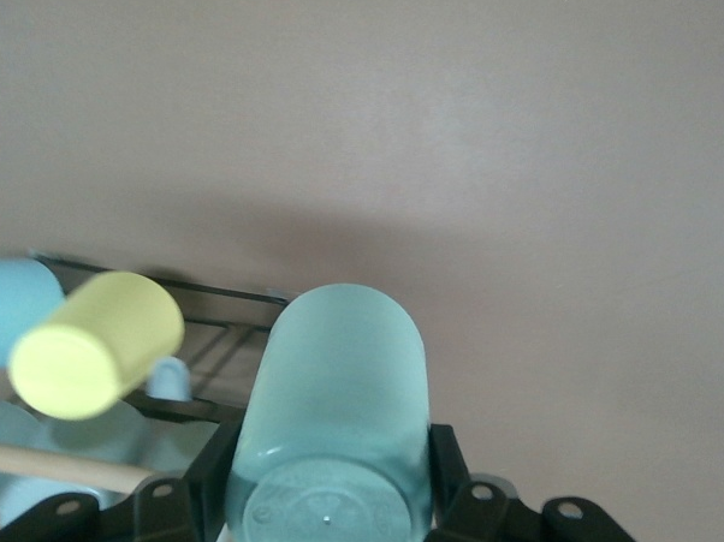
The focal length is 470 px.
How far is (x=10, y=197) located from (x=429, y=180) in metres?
0.353

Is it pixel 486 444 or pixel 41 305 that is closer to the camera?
pixel 41 305

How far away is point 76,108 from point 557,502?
16.93 inches

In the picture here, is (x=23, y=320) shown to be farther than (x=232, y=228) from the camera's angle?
No

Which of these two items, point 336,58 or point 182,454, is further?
point 336,58

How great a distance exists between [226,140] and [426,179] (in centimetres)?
16.6

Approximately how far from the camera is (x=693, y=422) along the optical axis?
1.384ft

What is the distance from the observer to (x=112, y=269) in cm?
40.6

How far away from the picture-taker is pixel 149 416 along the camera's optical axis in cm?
42.1

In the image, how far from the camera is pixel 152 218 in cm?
39.5

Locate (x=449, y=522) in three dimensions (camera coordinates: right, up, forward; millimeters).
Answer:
(19, -55, 99)

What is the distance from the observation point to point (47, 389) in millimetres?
259

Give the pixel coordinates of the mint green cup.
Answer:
[332,430]

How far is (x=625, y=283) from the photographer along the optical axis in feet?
1.299

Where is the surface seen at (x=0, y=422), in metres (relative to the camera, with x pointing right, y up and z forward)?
(-0.251, -0.105, 0.323)

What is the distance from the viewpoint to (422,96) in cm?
36.9

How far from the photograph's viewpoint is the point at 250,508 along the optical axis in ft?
0.396

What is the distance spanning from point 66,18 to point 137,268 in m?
0.201
